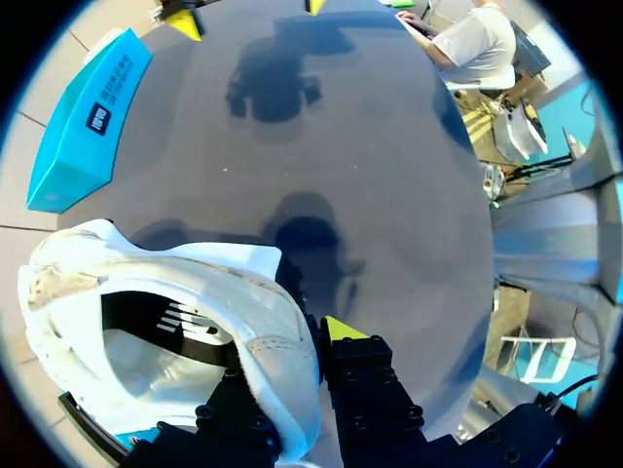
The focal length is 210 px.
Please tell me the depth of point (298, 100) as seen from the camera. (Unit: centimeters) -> 24.1 centimeters
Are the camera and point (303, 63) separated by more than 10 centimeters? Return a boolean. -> True
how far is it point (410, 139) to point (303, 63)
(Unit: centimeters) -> 20.9 centimeters
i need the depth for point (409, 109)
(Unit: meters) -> 0.247 meters
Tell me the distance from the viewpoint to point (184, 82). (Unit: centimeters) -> 23.6 centimeters
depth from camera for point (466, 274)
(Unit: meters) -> 0.242 meters
